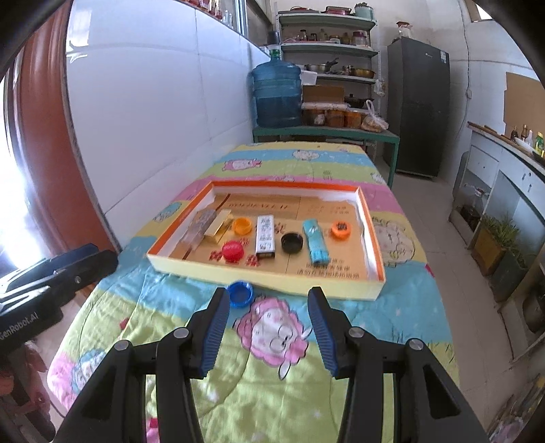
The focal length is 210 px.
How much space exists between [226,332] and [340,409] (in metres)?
0.14

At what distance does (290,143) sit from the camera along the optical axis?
751 mm

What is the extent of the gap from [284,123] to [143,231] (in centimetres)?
94.6

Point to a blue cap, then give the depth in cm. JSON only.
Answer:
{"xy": [240, 294], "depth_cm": 22.8}

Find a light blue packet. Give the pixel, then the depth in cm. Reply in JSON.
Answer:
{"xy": [316, 246], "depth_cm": 27.0}

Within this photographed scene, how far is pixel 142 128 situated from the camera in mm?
320

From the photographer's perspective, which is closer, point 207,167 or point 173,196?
point 173,196

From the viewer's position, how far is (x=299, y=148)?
68.4 centimetres

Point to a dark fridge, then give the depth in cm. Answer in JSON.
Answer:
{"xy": [419, 106], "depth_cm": 128.3}

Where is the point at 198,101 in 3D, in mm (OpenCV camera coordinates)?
(-211, -403, 495)

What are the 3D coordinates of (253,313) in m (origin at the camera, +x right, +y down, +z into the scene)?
(-0.018, 0.081, 0.215)

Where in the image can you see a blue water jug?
(277, 94)

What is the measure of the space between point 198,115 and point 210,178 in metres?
0.21

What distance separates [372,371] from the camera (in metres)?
0.05

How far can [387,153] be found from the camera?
193.2 cm

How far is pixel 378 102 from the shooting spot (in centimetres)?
154.1

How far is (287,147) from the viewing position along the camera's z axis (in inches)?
27.91

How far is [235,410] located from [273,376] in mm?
48

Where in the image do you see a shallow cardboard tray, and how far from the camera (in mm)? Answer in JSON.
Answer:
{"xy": [273, 278], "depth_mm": 217}

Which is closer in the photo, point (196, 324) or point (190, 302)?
point (196, 324)

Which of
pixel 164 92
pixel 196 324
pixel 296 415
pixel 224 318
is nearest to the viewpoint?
pixel 196 324

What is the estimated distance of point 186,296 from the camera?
0.23 meters
